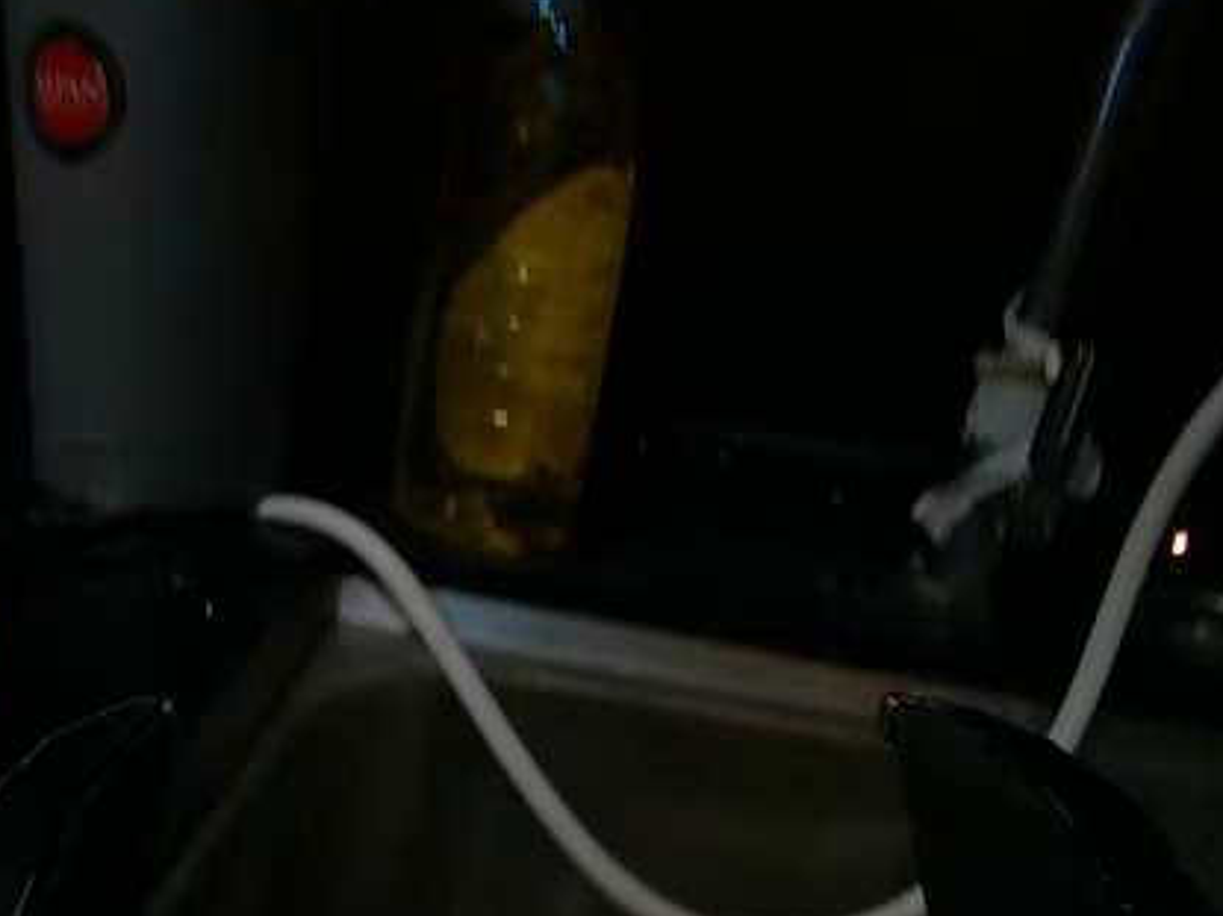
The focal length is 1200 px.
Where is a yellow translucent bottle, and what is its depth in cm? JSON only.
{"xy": [537, 204], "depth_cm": 49.8}
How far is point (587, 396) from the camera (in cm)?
51.2
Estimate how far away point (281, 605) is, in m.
0.452
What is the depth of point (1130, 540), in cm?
44.5
